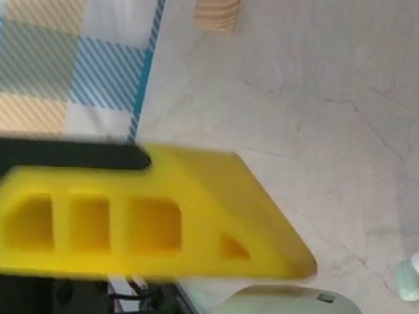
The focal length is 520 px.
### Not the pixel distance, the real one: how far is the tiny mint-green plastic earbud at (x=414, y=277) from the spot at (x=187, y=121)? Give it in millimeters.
329

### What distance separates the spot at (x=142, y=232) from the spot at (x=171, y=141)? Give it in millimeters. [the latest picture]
482

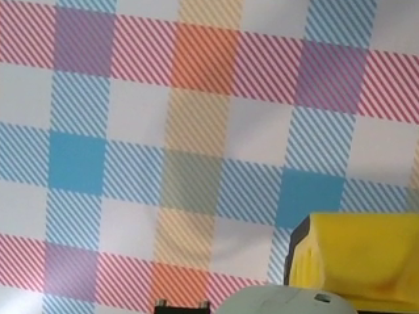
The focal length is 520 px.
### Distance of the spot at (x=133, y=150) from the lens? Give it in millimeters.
771

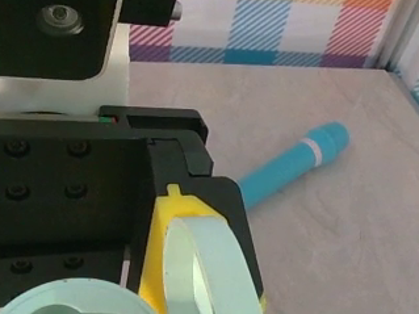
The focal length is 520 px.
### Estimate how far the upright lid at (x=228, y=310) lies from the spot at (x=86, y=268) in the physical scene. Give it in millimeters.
101

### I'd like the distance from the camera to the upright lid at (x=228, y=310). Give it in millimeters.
82

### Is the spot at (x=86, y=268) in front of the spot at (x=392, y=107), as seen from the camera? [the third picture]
Yes.

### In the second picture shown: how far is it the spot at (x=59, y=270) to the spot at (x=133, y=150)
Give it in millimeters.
233

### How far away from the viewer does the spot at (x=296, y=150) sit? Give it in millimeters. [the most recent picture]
604

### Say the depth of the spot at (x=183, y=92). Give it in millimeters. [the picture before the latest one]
742

